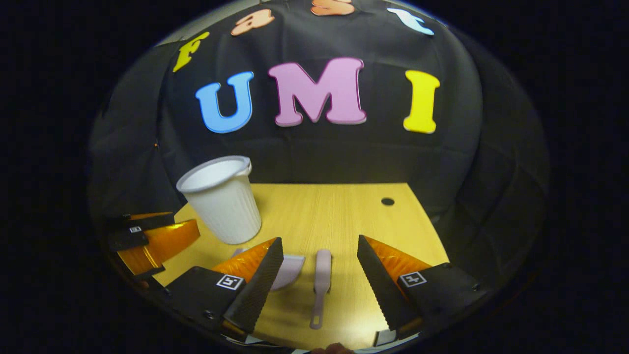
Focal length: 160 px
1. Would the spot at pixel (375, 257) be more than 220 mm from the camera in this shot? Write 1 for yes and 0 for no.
0
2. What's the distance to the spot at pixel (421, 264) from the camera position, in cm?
Approx. 7.0 cm
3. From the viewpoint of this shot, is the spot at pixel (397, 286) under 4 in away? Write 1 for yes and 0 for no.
1
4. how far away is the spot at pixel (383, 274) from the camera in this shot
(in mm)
Approx. 72 mm
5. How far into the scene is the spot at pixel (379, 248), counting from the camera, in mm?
Approx. 105 mm
